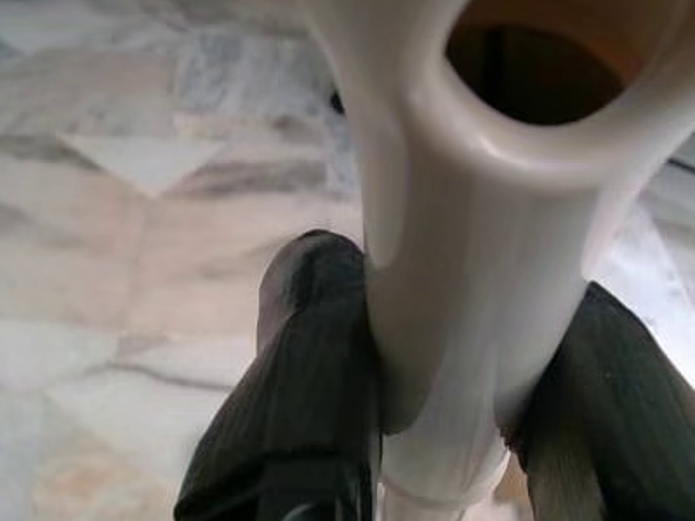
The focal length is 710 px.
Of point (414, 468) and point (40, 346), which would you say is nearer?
point (414, 468)

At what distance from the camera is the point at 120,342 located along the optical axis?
96.3 centimetres

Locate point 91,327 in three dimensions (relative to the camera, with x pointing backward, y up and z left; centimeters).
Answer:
(-97.5, -9.0, 34.8)

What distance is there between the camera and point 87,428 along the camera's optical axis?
87.8 cm

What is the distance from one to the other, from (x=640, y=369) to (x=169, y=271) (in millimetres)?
1034

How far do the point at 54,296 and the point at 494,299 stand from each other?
1.032 m

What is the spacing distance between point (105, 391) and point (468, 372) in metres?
0.911

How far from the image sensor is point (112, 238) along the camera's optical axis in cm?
109.0

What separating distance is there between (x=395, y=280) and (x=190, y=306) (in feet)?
3.214

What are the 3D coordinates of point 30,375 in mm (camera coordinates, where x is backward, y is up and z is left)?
(-916, -146, 402)

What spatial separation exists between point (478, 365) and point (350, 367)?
0.043ft

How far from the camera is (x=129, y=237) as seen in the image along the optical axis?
109.7 centimetres

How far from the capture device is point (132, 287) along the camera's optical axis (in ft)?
3.373

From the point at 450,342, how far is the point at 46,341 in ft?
3.212

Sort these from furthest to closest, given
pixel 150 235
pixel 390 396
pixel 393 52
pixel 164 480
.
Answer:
pixel 150 235
pixel 164 480
pixel 390 396
pixel 393 52

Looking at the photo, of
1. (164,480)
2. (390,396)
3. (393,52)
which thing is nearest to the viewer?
(393,52)

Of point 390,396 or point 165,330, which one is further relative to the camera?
point 165,330

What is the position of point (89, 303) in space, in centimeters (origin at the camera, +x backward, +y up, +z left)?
(-100.1, -5.9, 36.0)

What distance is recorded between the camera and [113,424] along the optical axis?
0.884 m

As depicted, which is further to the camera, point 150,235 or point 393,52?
point 150,235

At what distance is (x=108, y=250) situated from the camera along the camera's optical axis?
42.22 inches

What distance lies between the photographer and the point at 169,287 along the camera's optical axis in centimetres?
103.6

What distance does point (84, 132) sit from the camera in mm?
1256
